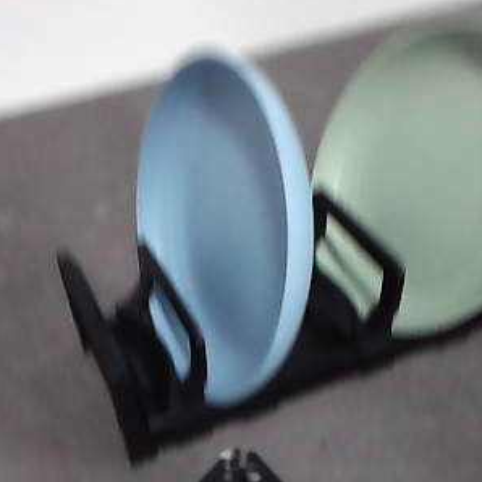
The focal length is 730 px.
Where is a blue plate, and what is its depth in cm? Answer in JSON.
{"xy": [225, 215], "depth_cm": 44.0}
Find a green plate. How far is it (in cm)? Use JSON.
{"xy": [442, 151], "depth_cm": 48.7}
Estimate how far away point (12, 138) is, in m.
0.704
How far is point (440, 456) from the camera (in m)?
0.420
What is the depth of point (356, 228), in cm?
46.6
